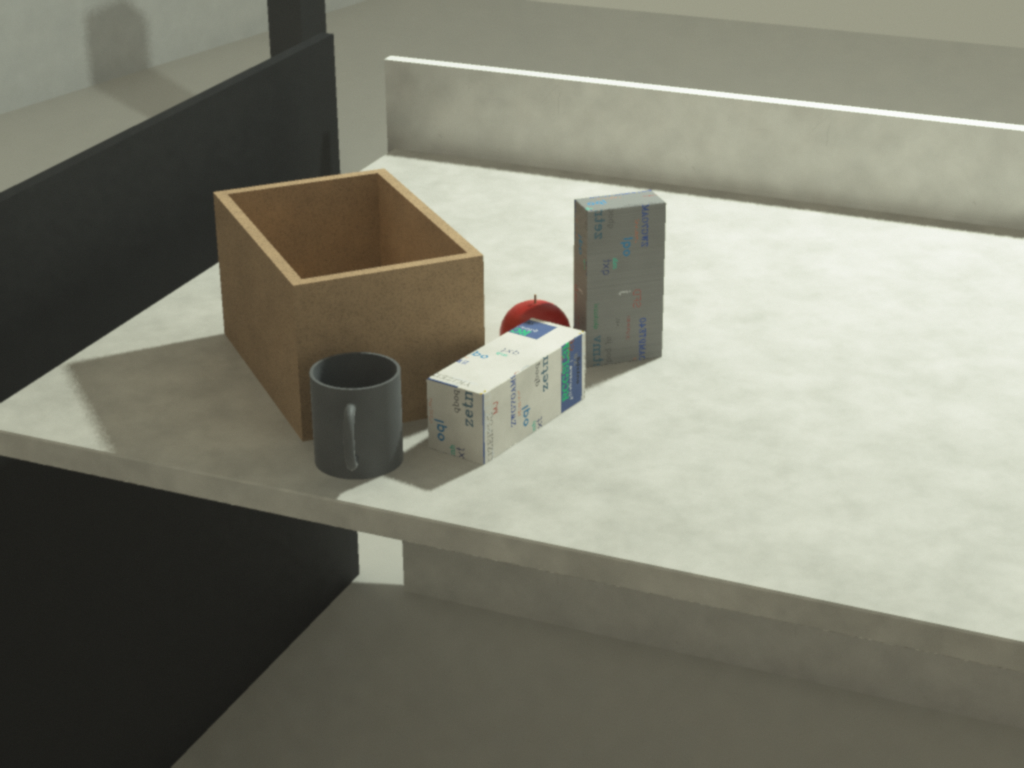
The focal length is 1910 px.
> Q: distance between the mug seen at (x=357, y=416) and the surface at (x=833, y=54)? Roughly is fine. Reply in plain English.
15ft or so.
> the mug seen at (x=357, y=416) or the surface at (x=127, y=107) nearer to camera
Reply in plain English.
The nearer one is the mug seen at (x=357, y=416).
> Depth of the box seen at (x=619, y=276) from the viewer? Roughly is fine. Reply in plain English.
The depth is 7ft.
> Depth check: which is nearer the camera, the surface at (x=374, y=455) or the surface at (x=833, y=54)? Reply in plain English.
It's the surface at (x=374, y=455).
> How far is the surface at (x=398, y=376) away from the box seen at (x=619, y=276)? Roughly is fine. Reply in plain English.
About 1ft, straight-line.
> how far away is the surface at (x=398, y=376) from the camera in this shot
Roughly is fine. Reply in plain English.
About 6ft.
